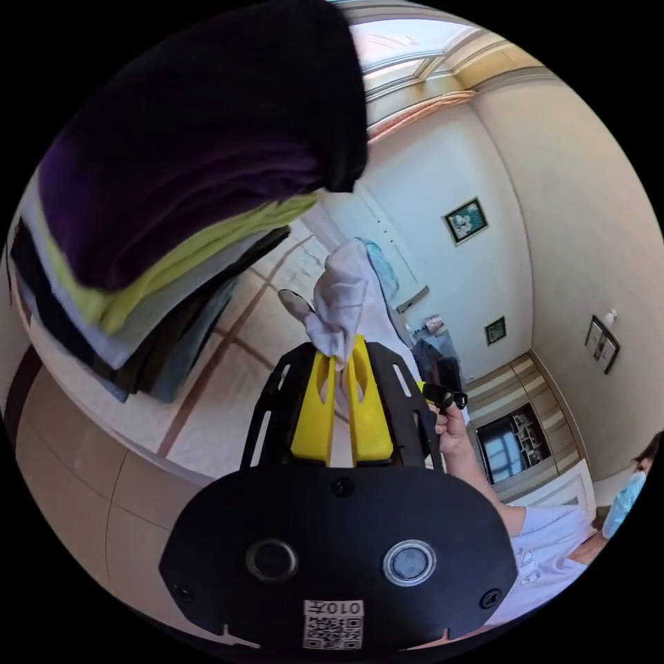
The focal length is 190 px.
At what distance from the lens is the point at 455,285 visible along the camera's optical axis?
2220mm

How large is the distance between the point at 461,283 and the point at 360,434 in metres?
2.81

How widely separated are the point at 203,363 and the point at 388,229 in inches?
85.61

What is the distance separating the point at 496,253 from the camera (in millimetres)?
1825

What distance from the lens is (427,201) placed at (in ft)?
5.24

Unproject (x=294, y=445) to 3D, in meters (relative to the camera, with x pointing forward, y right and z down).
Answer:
(0.065, -0.015, 0.039)

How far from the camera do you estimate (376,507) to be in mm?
41

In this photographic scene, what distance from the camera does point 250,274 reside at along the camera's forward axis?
0.37 metres

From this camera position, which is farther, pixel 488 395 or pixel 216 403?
pixel 488 395

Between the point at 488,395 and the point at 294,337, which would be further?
the point at 488,395

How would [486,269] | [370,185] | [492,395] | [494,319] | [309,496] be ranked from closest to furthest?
1. [309,496]
2. [370,185]
3. [486,269]
4. [494,319]
5. [492,395]

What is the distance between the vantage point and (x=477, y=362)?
3234mm

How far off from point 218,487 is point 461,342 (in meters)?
3.60

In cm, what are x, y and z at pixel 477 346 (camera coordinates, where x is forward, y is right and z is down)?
(295.2, 259.2, 12.0)

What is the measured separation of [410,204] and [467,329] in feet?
6.96

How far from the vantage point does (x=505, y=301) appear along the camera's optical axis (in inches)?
89.56

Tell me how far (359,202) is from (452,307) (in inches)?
74.02

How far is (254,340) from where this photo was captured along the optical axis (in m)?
0.30

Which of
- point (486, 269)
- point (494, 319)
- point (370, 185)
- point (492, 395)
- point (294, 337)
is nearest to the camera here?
point (294, 337)

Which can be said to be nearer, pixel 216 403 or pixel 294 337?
pixel 216 403

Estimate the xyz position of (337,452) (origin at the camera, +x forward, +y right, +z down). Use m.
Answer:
(0.323, 0.005, 0.207)

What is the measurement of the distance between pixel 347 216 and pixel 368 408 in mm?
2152

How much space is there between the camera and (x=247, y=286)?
34.6cm
